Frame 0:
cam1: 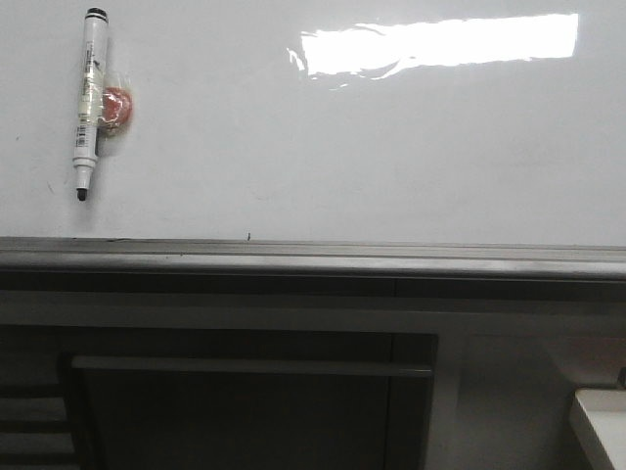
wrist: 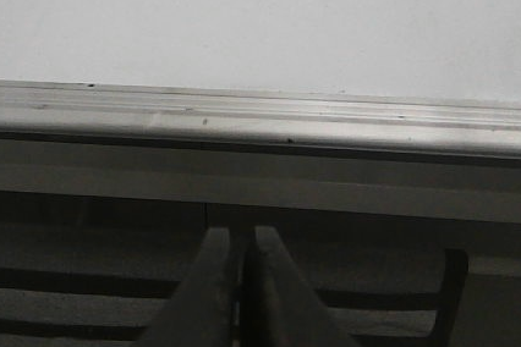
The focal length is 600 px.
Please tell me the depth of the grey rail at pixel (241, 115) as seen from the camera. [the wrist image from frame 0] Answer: 23.9 cm
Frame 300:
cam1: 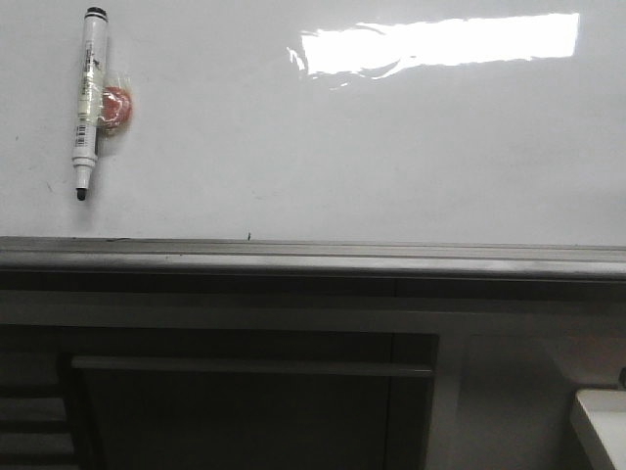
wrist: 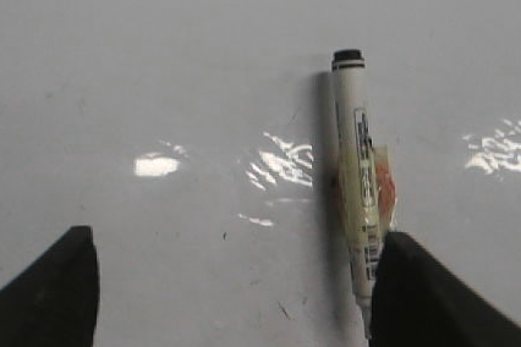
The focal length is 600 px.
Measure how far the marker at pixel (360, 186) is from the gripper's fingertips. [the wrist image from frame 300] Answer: 16.2 cm
